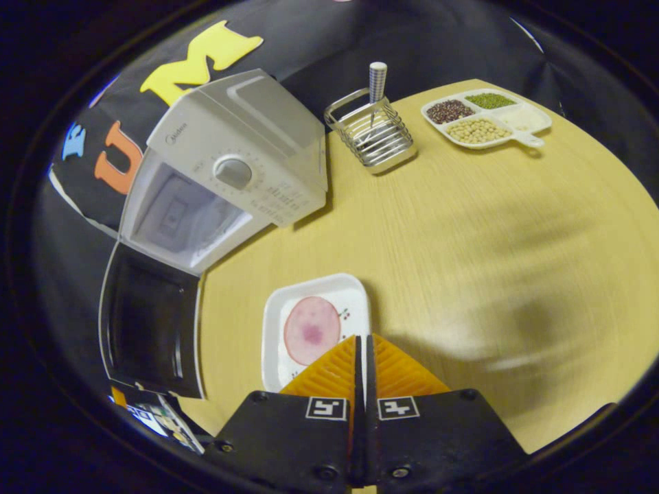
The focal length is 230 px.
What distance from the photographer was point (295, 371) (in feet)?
0.614

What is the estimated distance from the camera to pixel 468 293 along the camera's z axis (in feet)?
0.450

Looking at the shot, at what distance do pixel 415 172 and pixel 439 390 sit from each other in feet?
0.770

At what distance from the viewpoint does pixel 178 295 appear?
41.1 cm

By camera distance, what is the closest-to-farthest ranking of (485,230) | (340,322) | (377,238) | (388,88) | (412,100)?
(485,230)
(340,322)
(377,238)
(412,100)
(388,88)

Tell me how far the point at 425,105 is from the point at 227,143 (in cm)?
29.3

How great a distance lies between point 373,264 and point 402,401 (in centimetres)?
15.2

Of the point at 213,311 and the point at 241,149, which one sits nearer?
the point at 241,149

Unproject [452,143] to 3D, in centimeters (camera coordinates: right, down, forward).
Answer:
(14.3, -14.4, 20.8)

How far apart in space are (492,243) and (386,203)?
0.405 ft

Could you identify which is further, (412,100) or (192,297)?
(192,297)

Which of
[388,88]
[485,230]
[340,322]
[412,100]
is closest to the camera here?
[485,230]

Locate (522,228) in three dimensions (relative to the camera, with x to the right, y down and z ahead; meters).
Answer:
(0.152, -0.019, 0.126)

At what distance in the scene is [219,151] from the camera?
0.593ft

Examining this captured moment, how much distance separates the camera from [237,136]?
0.571 ft

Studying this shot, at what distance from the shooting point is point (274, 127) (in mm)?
234

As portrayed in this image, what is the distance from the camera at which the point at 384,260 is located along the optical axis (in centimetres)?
20.0

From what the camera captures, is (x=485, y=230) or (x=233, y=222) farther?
(x=233, y=222)

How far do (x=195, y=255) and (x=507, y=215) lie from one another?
56.2 cm

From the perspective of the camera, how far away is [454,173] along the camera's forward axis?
0.624 feet

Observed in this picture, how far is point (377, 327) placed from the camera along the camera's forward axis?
6.75 inches

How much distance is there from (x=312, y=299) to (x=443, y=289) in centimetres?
12.3

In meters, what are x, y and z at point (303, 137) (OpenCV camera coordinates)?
(-0.045, -0.189, 0.298)
